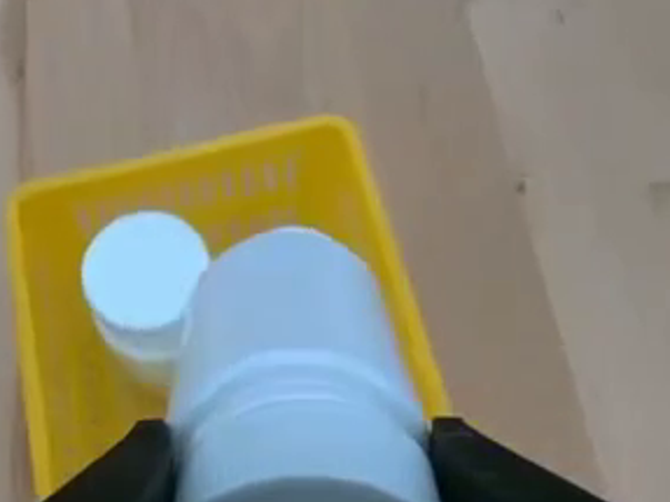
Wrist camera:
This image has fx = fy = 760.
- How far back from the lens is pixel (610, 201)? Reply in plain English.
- Close to 29.6cm.
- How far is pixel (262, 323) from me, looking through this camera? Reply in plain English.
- Estimated at 10.6cm.
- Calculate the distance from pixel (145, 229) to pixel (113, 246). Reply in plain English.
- About 1.0cm apart.
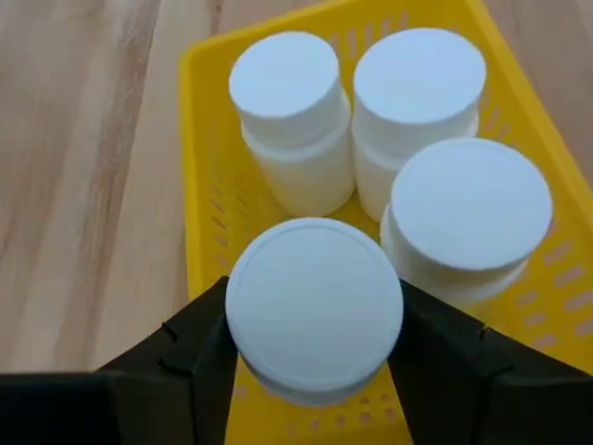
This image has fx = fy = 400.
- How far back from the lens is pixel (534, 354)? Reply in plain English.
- Close to 6.6cm.
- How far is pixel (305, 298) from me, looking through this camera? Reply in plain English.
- Estimated at 7.9cm.
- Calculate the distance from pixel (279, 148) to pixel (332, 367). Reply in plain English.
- About 8.0cm apart.
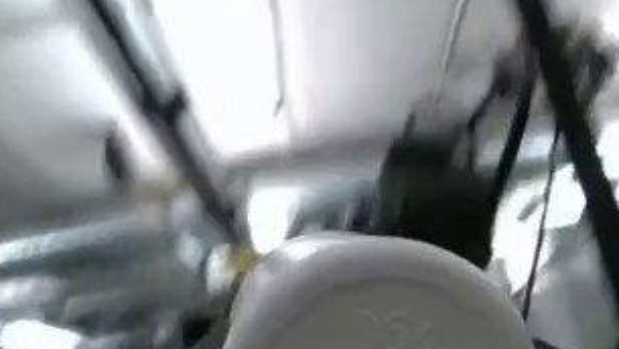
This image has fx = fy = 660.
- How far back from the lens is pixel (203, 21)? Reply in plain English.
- Close to 328.5cm.
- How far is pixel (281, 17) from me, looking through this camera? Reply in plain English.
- Estimated at 335.2cm.
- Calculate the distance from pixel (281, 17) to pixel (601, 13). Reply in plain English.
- About 178.5cm apart.
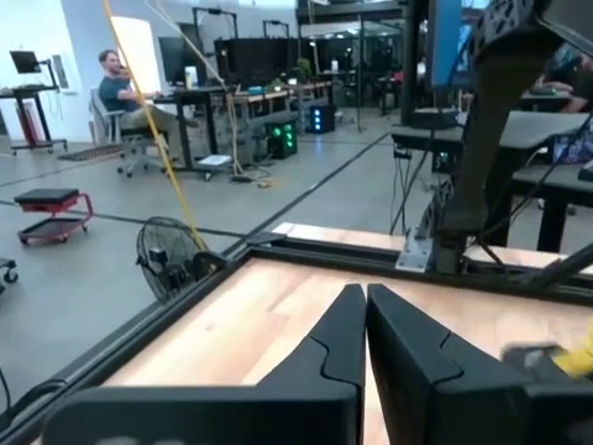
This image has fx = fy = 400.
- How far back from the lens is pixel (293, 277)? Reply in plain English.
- Close to 72.2cm.
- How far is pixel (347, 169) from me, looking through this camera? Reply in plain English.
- Estimated at 485.1cm.
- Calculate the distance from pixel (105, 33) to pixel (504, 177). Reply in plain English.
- About 645.2cm apart.
